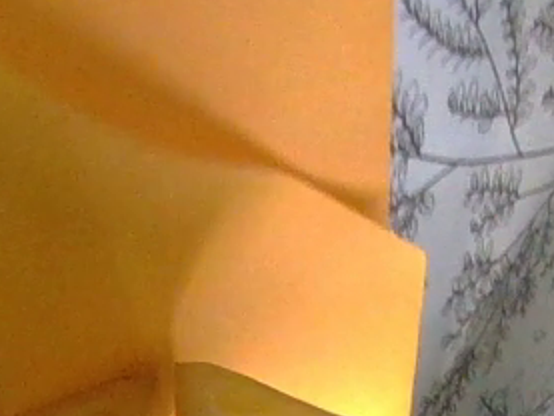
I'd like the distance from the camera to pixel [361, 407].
It's about 128mm away.
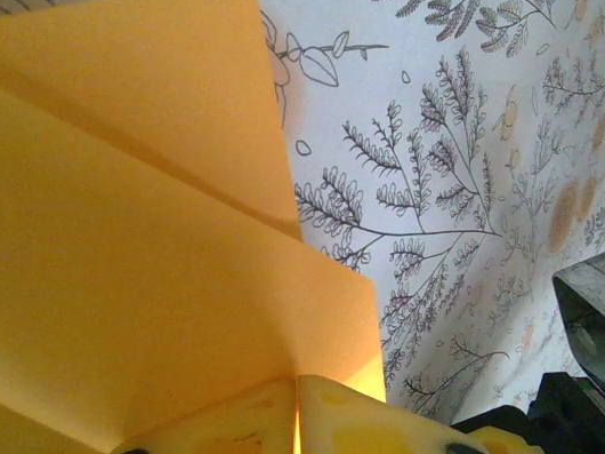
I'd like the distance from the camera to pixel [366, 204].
It's about 111mm away.
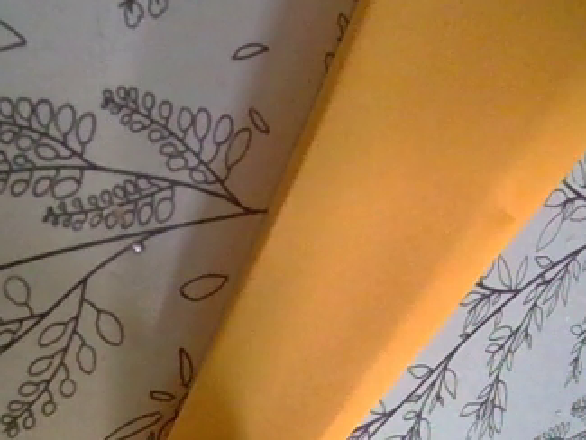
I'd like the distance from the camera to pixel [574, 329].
It's about 146mm away.
